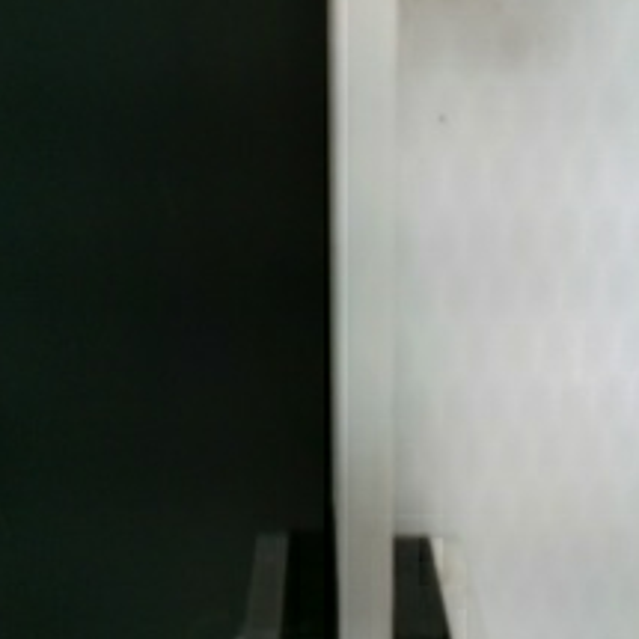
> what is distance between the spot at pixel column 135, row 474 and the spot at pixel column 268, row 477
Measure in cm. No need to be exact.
About 3 cm, straight-line.
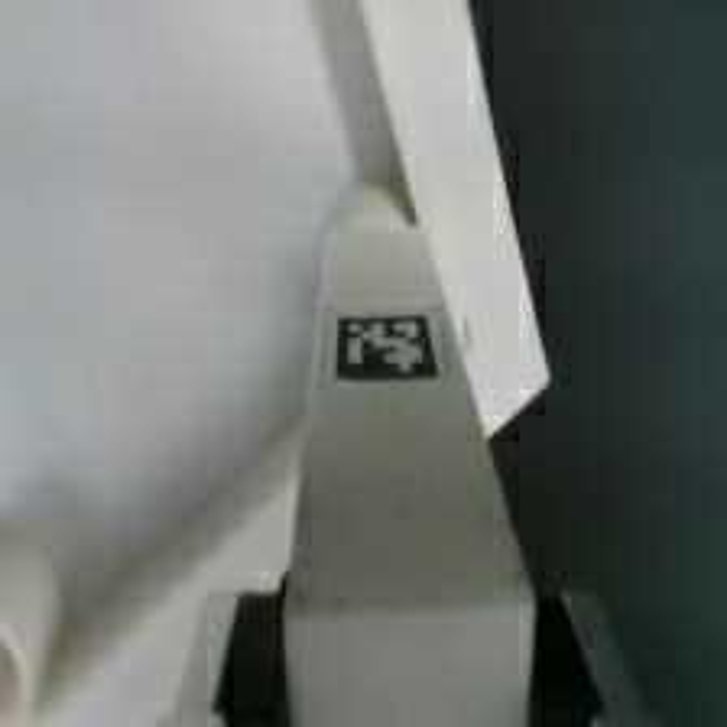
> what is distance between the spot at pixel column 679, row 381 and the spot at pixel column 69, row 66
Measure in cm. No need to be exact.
About 24 cm, straight-line.
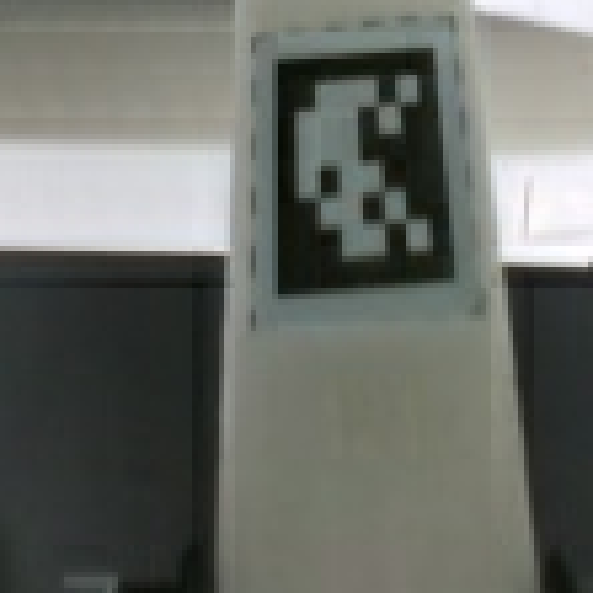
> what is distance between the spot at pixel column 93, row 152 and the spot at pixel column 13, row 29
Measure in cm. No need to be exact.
About 3 cm, straight-line.
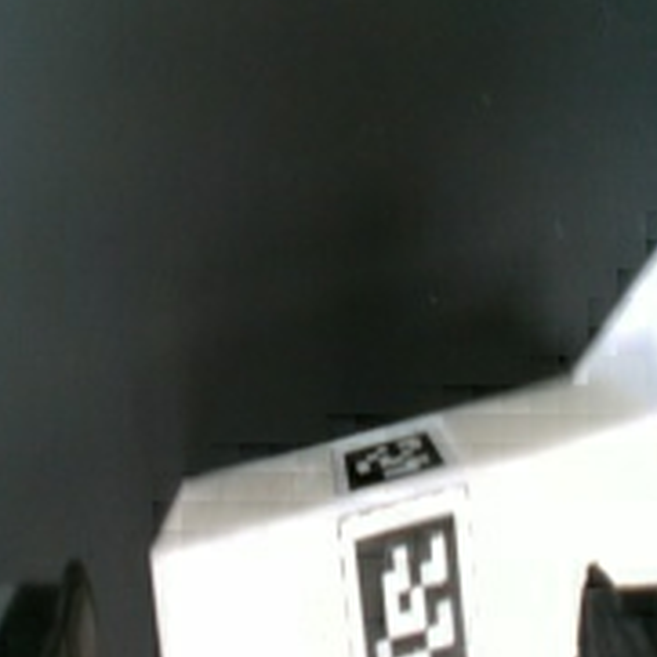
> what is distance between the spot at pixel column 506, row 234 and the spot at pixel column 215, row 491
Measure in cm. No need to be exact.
About 8 cm, straight-line.
